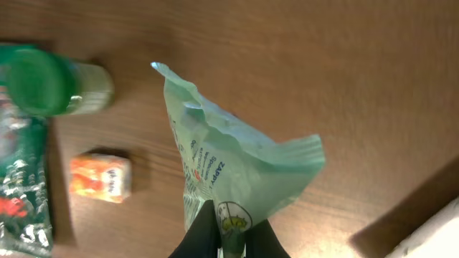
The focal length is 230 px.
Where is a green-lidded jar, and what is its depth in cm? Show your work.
Pixel: (58, 86)
Edge pixels: (49, 116), (64, 58)
Apparent span = sqrt((64 - 49)^2 + (116 - 58)^2) = 60 px
Real span: about 6.0 cm
Depth = focal length * real span / apparent span = 230 * 6.0 / 60 = 23.0 cm
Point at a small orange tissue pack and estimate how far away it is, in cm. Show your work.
Pixel: (101, 171)
Edge pixels: (72, 177), (130, 179)
Apparent span = sqrt((130 - 72)^2 + (179 - 177)^2) = 58 px
Real span: about 7.3 cm
Depth = focal length * real span / apparent span = 230 * 7.3 / 58 = 28.9 cm
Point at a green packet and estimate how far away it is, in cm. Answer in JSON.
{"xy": [26, 236], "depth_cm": 33.7}
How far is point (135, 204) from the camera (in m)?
0.320
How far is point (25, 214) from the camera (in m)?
0.331
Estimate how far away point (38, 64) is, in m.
0.221
